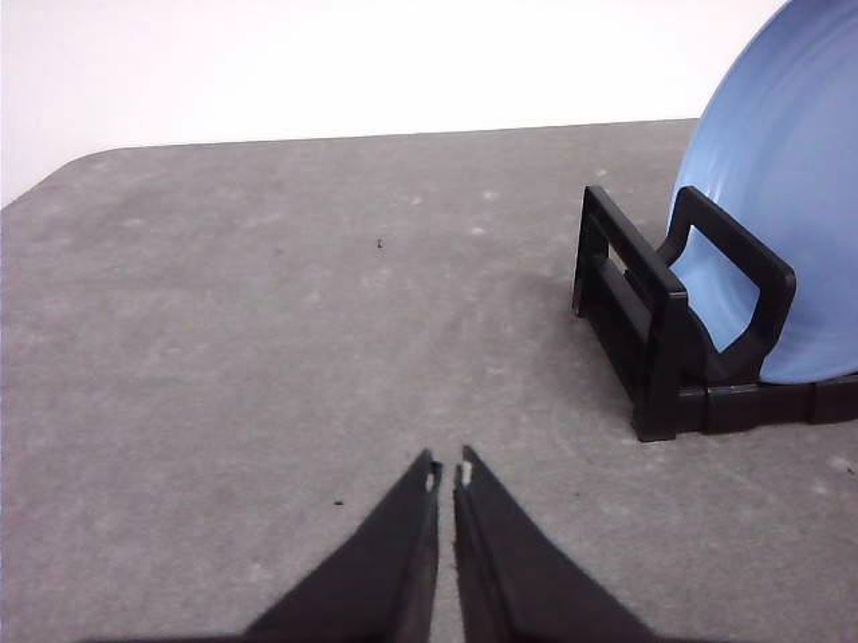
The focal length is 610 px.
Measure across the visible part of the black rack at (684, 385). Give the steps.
Real size ≈ 12.3 cm
Edges: (700, 192), (724, 431)
Apparent size = √((724 - 700)² + (431 - 192)²) = 240 px
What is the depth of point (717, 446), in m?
0.276
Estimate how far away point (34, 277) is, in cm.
43.4
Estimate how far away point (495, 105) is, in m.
0.683
